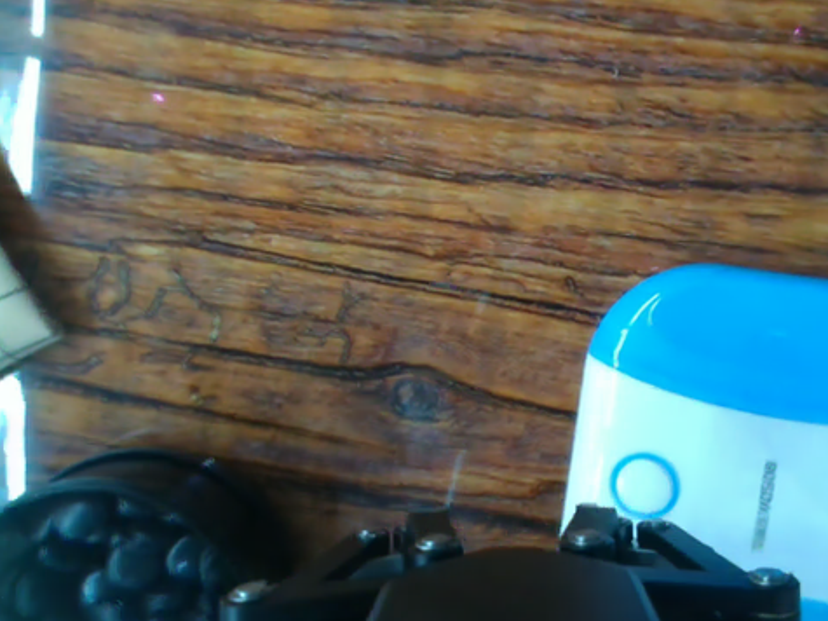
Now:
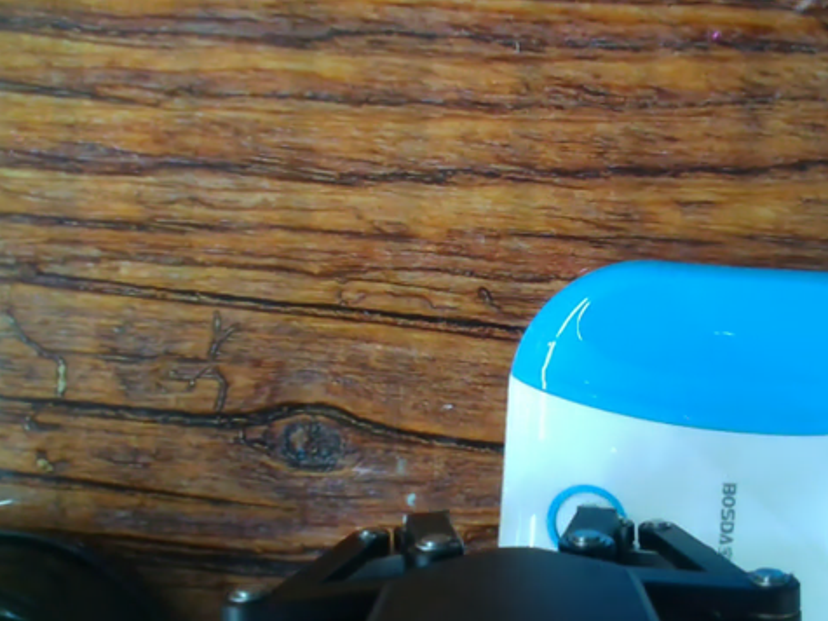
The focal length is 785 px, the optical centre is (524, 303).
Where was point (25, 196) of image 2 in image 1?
[197, 175]
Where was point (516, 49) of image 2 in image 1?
[615, 74]
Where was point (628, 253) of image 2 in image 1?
[698, 256]
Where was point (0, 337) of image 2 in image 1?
[168, 291]
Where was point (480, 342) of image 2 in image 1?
[563, 324]
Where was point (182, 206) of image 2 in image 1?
[325, 192]
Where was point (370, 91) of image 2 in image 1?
[487, 104]
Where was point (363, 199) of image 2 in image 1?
[474, 195]
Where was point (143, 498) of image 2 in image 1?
[275, 432]
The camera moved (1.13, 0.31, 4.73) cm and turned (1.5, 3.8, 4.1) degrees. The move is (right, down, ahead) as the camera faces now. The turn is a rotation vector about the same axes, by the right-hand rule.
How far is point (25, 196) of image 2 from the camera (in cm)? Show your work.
In image 1: (197, 175)
Lens distortion: small
With the camera's turn undone = (197, 175) rotated by (-1.5, -3.8, -4.1) degrees = (127, 219)
Parallax in x = 127 - 25 = 102 px
Pixels from centre = 127 - 524 = -397 px
Depth = (focal length × move right - pixels from centre × move ahead) / parallax = (785 × 1.13 - (-397) × 4.73) / 102 = (887.05 - (-1877.81)) / 102 = 2764.86 / 102 = 27.1 cm
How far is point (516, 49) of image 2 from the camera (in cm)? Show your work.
In image 1: (615, 74)
Lens distortion: small
With the camera's turn undone = (615, 74) rotated by (-1.5, -3.8, -4.1) degrees = (546, 93)
Parallax in y = 93 - 49 = 44 px
Pixels from centre = 93 - 303 = -210 px
Depth = (focal length × move down - pixels from centre × move ahead) / parallax = (785 × 0.31 - (-210) × 4.73) / 44 = (243.35 - (-993.3)) / 44 = 1236.65 / 44 = 28.1 cm
